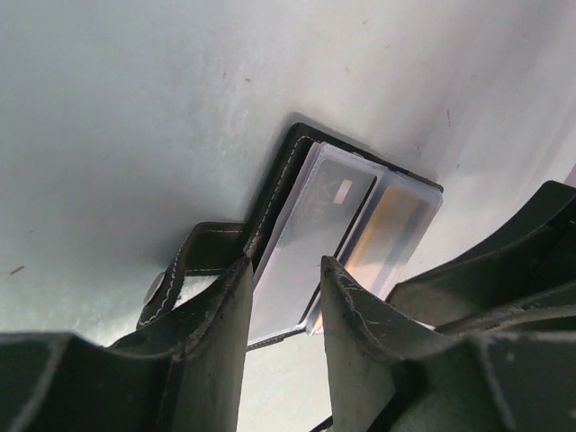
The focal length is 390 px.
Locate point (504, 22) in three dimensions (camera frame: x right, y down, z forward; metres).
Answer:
(0.121, -0.108, 0.214)

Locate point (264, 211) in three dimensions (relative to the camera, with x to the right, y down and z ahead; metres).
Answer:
(-0.009, -0.002, 0.142)

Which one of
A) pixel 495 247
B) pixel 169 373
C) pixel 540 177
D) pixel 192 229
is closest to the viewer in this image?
pixel 169 373

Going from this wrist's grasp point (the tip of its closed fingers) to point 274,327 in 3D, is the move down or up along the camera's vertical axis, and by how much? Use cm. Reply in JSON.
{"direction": "down", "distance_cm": 3.5}

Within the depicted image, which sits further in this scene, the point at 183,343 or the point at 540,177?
the point at 540,177

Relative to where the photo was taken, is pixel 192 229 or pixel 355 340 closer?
pixel 355 340

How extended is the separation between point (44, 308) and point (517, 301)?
178 millimetres

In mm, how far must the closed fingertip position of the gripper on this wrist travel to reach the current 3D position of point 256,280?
15

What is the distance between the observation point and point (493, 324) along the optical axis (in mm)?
161

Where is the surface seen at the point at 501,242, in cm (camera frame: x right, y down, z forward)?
(11.4, 1.4, 20.6)

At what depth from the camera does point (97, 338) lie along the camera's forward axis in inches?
4.81

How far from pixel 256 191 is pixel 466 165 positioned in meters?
0.200

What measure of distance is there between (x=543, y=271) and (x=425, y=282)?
0.074 meters

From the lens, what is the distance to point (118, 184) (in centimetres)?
10.2

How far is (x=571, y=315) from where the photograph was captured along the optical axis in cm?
16.0

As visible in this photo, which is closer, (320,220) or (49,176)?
(49,176)

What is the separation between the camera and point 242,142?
125mm

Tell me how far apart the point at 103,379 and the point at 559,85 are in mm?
429

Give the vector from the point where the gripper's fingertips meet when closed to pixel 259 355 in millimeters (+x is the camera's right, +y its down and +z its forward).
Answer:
(-13, 56, 54)

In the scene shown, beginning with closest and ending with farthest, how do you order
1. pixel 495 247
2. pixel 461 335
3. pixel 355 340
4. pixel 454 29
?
pixel 355 340 < pixel 461 335 < pixel 454 29 < pixel 495 247

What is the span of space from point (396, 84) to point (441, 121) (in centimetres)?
6.3

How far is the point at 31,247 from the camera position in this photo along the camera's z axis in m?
0.094

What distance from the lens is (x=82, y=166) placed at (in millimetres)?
94

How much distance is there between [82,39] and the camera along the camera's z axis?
0.081 meters

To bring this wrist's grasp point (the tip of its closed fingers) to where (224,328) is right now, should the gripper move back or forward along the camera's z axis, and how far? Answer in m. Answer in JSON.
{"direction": "back", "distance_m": 0.061}

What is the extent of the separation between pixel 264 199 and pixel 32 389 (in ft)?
0.371

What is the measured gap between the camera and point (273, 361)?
0.716ft
